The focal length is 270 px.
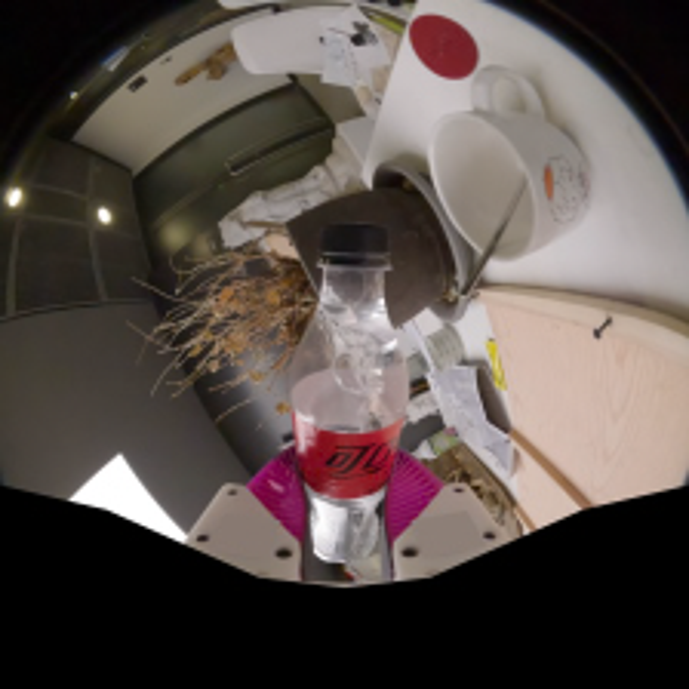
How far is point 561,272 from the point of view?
0.17m

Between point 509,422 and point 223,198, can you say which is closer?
point 509,422

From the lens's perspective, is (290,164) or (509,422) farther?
(290,164)

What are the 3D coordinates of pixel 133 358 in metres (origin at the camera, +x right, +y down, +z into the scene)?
(-1.855, 0.134, 1.790)

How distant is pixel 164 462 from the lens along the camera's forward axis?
159.9cm

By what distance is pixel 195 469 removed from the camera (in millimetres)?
1900

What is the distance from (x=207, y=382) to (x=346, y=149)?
2.54 m

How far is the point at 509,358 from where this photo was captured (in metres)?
0.33

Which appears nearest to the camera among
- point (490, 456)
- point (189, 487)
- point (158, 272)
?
point (490, 456)

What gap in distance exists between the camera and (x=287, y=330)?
392 millimetres

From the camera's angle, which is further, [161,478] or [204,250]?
[204,250]

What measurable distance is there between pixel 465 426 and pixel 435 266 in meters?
0.54

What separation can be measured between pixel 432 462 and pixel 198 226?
3.08 meters

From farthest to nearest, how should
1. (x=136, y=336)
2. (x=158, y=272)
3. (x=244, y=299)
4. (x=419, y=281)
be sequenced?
1. (x=158, y=272)
2. (x=136, y=336)
3. (x=244, y=299)
4. (x=419, y=281)

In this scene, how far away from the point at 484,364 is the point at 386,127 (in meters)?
0.42

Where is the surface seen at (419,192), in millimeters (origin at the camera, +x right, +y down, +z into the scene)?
(103, -211, 323)

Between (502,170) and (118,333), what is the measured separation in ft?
8.52

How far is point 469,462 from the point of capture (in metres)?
0.72

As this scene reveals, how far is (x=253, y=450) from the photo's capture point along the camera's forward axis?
8.590 ft

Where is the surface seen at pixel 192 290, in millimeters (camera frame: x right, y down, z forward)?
(-1581, -538, 2402)

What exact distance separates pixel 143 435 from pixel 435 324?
7.019ft

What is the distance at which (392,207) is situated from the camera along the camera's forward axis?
0.30m

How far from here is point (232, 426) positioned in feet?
8.43
